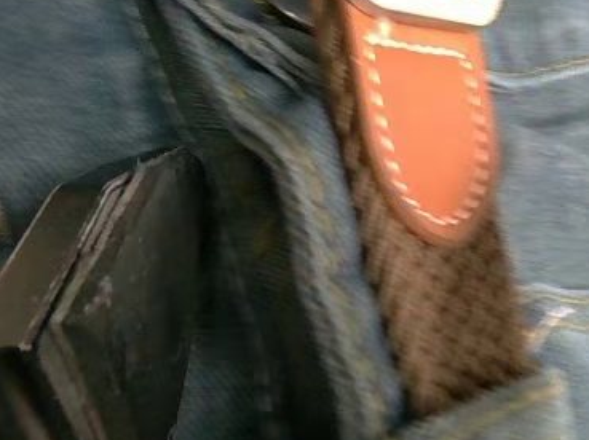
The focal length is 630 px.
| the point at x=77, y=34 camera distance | 0.10 metres. |
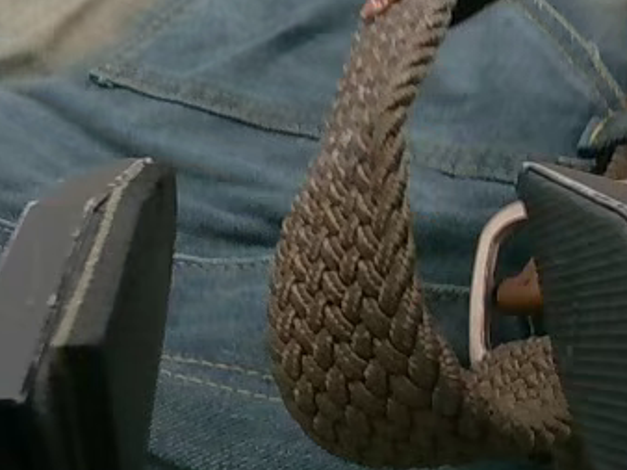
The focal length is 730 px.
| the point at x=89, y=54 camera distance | 0.32 metres. |
